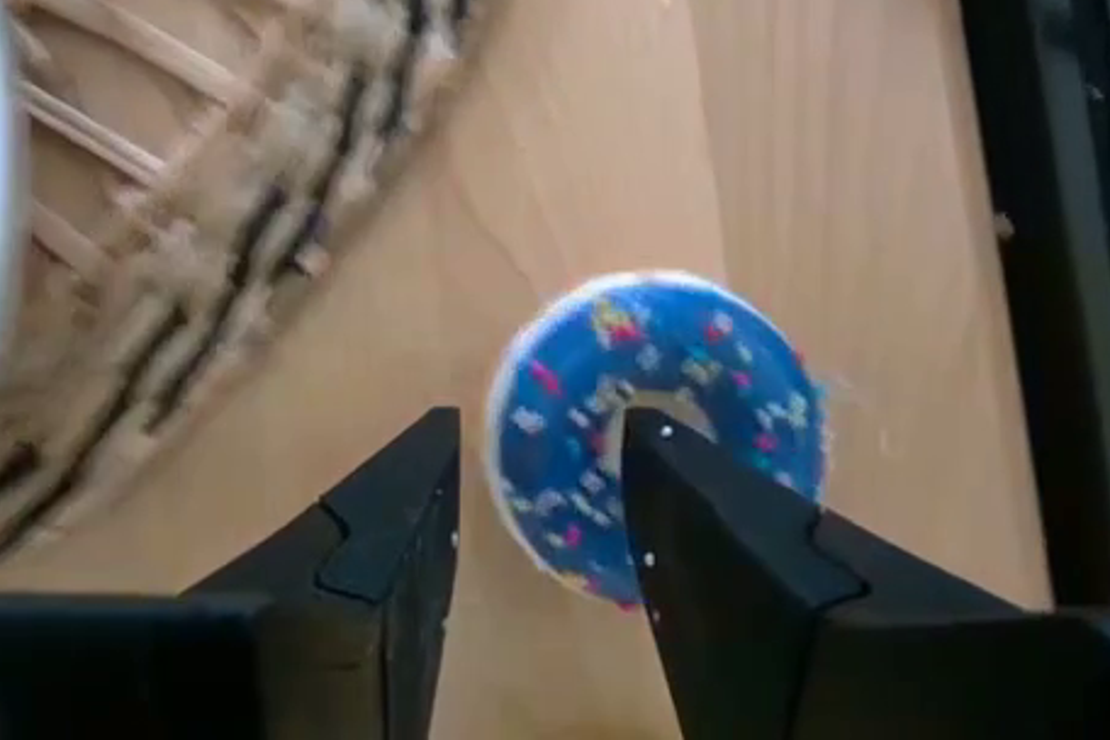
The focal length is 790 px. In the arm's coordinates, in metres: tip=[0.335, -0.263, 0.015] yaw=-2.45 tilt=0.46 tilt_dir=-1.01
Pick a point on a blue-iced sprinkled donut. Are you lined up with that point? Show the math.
Blue-iced sprinkled donut: pixel (692, 412)
Spot straight below the gripper: (539, 447)
Gap right in the picture: about 0.019 m
Gap up in the picture: about 0.005 m
Picture right, in the arm's axes = (cos(yaw), sin(yaw)) = (cos(-2.45), sin(-2.45)) = (-0.770, -0.638)
Picture up, in the arm's axes = (-sin(yaw), cos(yaw)) = (0.638, -0.770)
Move = gap right * picture right + gap up * picture up = 0.019 * (-0.770, -0.638) + 0.005 * (0.638, -0.770) = (-0.011, -0.016) m
Goal = tip + move = (0.335, -0.263) + (-0.011, -0.016) = (0.324, -0.279) m
Length of the move = sqrt((-0.011)^2 + (-0.016)^2) = 0.019 m
Lined up (within 0.02 m)? 0.019 < 0.02, so yes
